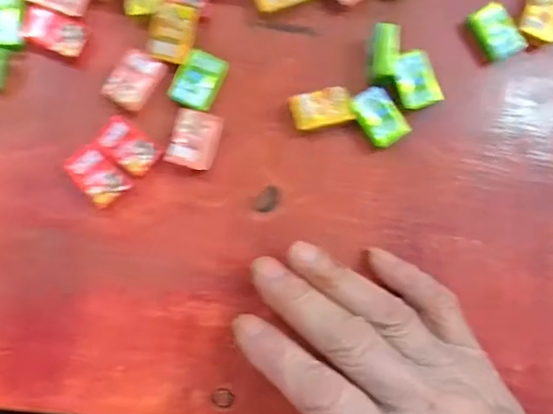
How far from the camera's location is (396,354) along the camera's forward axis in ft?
0.69

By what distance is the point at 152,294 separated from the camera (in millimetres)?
240

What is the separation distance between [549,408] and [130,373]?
188 mm

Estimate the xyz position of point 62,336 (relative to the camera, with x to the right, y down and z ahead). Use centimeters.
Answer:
(-9.2, 5.6, 23.4)

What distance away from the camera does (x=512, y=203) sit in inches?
10.50

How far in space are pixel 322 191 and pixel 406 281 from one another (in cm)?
5.4

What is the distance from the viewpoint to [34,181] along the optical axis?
0.791ft

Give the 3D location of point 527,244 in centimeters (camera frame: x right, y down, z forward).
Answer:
(11.8, 1.8, 26.6)

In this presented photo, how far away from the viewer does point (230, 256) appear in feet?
0.80

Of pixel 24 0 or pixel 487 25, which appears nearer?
pixel 24 0

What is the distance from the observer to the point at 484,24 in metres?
0.27

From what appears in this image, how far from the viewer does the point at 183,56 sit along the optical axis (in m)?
0.24

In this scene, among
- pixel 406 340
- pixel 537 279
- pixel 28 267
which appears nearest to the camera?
pixel 406 340

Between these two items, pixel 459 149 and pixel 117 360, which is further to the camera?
pixel 459 149

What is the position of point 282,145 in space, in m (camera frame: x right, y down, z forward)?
(0.003, -0.028, 0.253)

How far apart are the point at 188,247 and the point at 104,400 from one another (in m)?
0.07

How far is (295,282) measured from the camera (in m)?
0.23

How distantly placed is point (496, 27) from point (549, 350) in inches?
6.01

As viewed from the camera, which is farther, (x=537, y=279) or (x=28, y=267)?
(x=537, y=279)

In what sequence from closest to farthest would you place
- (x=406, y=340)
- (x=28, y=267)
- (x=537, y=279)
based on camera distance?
(x=406, y=340)
(x=28, y=267)
(x=537, y=279)

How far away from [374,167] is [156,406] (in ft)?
0.47

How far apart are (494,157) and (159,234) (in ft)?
0.53

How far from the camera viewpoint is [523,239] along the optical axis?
0.27 metres
